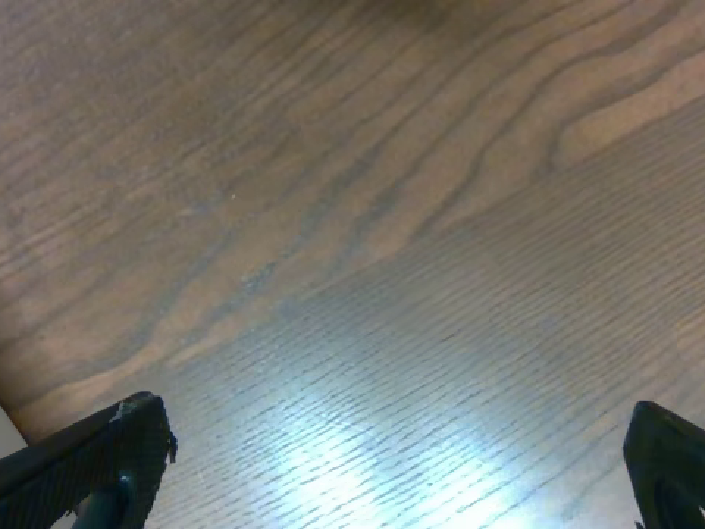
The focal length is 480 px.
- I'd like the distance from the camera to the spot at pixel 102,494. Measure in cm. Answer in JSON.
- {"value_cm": 8.3}
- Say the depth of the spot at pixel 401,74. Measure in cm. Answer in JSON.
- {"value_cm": 22.4}
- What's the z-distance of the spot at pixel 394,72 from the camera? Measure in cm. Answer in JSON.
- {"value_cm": 22.4}
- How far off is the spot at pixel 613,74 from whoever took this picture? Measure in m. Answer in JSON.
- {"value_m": 0.219}
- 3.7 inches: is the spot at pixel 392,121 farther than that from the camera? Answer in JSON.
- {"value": true}
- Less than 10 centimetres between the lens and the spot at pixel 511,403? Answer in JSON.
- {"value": false}
